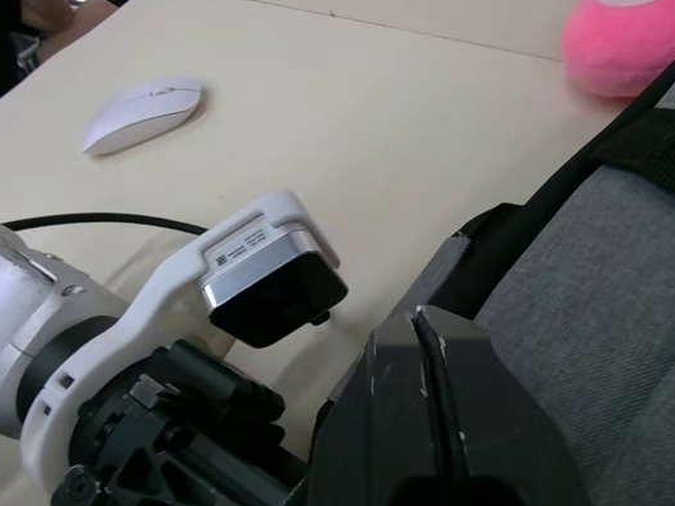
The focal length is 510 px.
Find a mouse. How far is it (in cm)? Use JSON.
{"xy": [153, 108], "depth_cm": 39.3}
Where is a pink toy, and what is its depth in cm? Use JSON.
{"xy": [624, 33], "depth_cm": 23.7}
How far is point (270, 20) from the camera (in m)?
0.455
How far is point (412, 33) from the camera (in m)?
0.370
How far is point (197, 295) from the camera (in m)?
0.157
